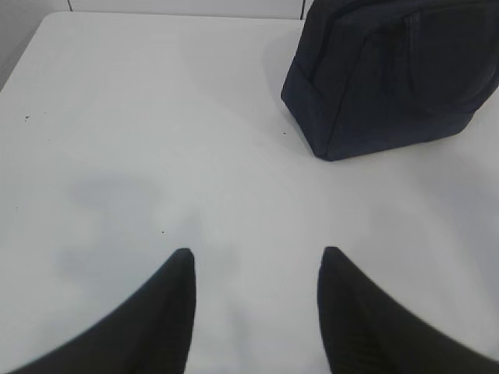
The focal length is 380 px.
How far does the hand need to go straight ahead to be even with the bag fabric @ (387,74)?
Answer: 0.28 metres
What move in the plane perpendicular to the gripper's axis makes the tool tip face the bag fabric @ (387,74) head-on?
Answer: 0.13 metres to the right and 0.03 metres up
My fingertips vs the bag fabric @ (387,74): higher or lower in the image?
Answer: lower
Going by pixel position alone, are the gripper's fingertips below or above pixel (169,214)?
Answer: below
